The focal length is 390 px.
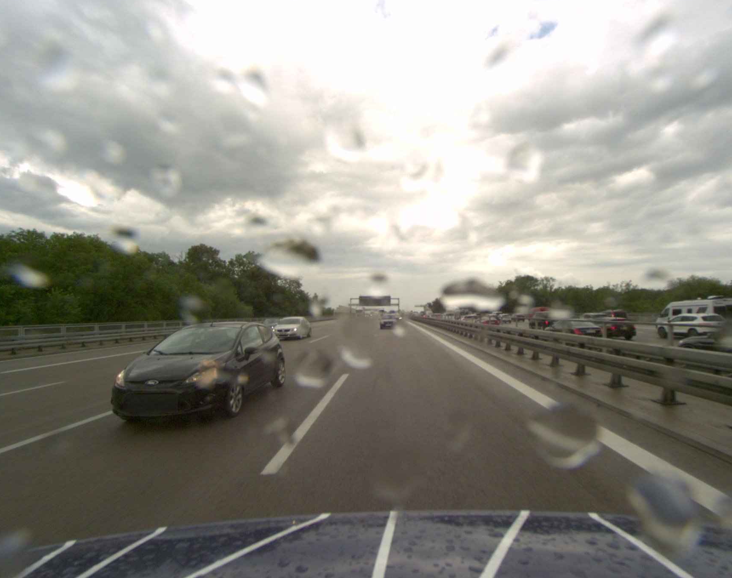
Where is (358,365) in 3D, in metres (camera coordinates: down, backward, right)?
(2.46, -12.23, -0.15)

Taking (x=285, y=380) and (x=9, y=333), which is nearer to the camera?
(x=285, y=380)

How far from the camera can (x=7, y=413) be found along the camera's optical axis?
297 inches

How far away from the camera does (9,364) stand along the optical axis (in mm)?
16430

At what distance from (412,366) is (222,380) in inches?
247

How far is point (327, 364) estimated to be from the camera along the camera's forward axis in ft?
41.4

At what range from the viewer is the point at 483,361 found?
11.4m

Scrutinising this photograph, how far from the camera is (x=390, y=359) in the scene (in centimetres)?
1349

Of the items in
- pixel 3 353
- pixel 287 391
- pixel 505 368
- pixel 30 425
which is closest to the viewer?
pixel 30 425

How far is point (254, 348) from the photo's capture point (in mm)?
8317

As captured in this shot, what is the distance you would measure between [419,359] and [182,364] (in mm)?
8087

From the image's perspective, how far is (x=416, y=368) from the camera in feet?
34.0

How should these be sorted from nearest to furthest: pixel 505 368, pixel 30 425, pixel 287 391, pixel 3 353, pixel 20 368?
pixel 30 425, pixel 287 391, pixel 505 368, pixel 20 368, pixel 3 353

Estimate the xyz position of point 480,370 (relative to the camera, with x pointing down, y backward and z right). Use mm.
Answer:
(2140, -9813, 3048)

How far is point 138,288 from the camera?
113ft

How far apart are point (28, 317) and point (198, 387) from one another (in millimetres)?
25742

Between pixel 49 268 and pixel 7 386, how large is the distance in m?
35.9

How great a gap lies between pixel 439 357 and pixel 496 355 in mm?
1870

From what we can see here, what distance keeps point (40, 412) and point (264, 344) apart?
416 cm

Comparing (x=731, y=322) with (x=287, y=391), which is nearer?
(x=287, y=391)

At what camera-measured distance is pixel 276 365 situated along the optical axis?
321 inches

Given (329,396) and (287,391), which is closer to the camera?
(329,396)

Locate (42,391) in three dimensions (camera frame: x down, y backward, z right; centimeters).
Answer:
(251, -986, -774)
